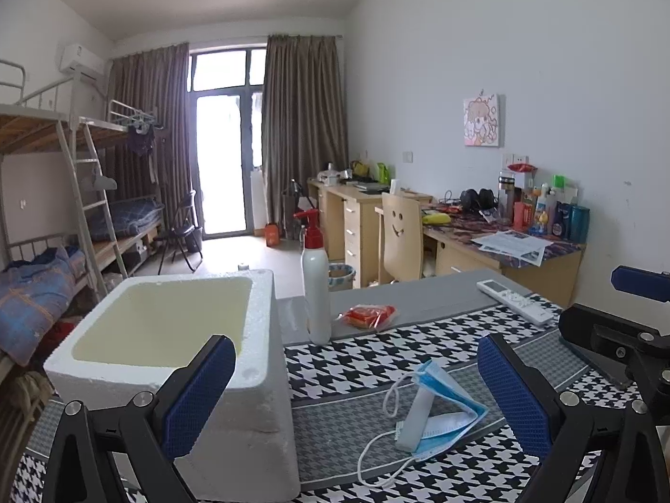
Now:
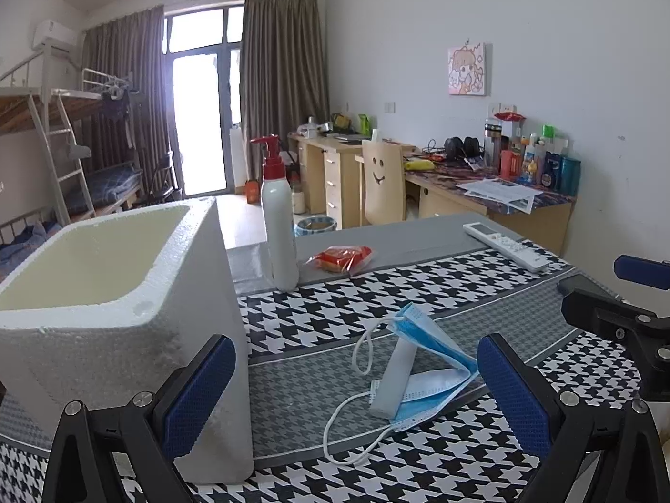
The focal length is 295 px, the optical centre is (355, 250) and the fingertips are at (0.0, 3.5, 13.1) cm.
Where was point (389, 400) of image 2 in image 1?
[411, 437]
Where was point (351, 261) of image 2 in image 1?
[378, 319]
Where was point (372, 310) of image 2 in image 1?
[396, 363]
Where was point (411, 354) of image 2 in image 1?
[430, 401]
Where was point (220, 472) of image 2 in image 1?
[270, 494]
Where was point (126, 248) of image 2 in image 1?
[189, 307]
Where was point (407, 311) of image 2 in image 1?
[428, 367]
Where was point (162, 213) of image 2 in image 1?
[226, 282]
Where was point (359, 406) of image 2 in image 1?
[386, 442]
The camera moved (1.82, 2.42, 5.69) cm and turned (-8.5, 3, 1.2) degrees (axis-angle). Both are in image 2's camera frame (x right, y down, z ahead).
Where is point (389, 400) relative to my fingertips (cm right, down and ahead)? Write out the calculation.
In image 1: (411, 437)
Lens distortion: too large to triangulate
Depth ≈ 21.3 cm
Right of the camera ≈ 2.7 cm
Down from the camera ≈ 12.0 cm
From the fingertips = (right, down, depth) − fingertips = (2.7, 12.0, 21.3) − (0.0, 3.5, 13.1) = (2.7, 8.5, 8.2) cm
Between the fingers? no
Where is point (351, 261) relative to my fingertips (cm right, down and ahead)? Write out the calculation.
In image 1: (378, 319)
Lens distortion: too large to triangulate
Depth ≈ 39.9 cm
Right of the camera ≈ -0.4 cm
Down from the camera ≈ 1.4 cm
From the fingertips = (right, down, depth) − fingertips = (-0.4, 1.4, 39.9) − (0.0, 3.5, 13.1) = (-0.4, -2.1, 26.8) cm
Between the fingers? no
